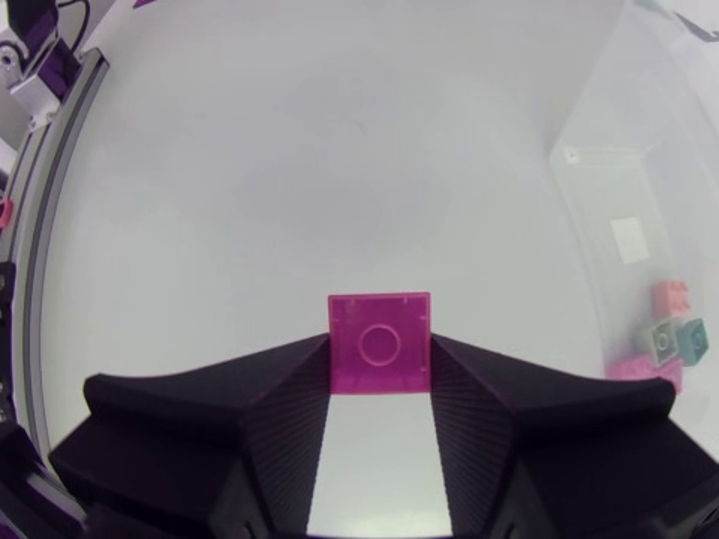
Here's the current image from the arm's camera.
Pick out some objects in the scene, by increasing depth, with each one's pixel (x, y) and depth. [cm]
pink toy block: [381, 342], 9.8 cm
pink toy block: [640, 367], 18.8 cm
teal toy block: [658, 340], 19.3 cm
pink toy block: [670, 297], 20.7 cm

